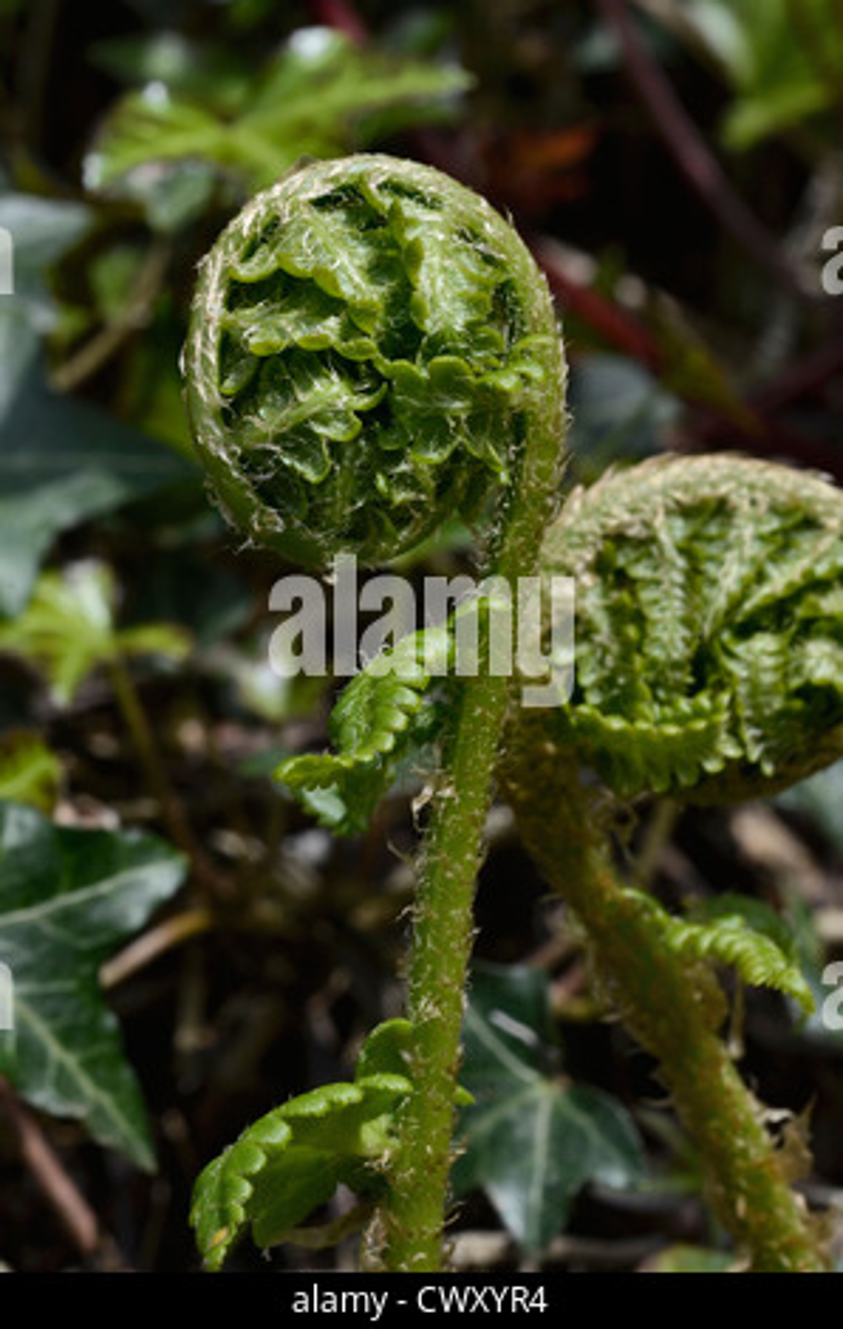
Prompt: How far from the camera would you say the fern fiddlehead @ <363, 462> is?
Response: 27.3 centimeters.

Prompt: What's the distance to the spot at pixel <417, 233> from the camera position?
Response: 26.9 centimeters.

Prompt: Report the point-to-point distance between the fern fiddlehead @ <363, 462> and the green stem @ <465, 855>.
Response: 4.6 centimeters.

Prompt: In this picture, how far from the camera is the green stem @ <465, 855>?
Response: 27.8 centimeters.

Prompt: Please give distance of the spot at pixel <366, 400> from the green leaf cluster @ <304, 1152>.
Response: 8.5 centimeters.

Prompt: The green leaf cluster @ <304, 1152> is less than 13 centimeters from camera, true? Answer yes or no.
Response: No.

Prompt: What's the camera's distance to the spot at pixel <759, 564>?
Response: 30.3 centimeters.

